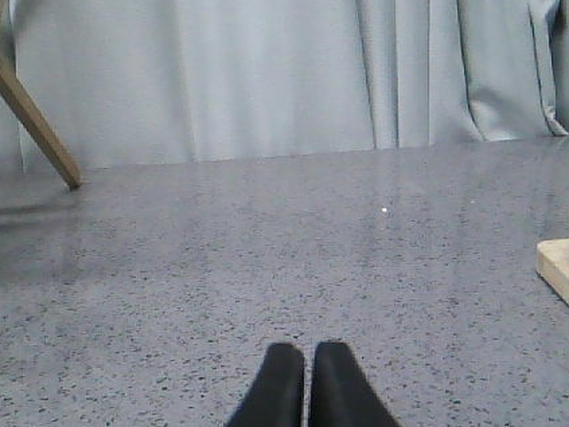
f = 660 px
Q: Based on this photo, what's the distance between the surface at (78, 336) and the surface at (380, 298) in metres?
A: 0.168 meters.
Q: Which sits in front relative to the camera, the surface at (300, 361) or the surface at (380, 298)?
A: The surface at (300, 361).
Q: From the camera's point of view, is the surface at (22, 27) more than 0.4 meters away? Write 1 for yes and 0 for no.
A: 1
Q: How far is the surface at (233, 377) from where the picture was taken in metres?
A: 0.315 meters.
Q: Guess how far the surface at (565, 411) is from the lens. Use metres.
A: 0.271 meters.
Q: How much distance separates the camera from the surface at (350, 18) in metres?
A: 0.665 meters.
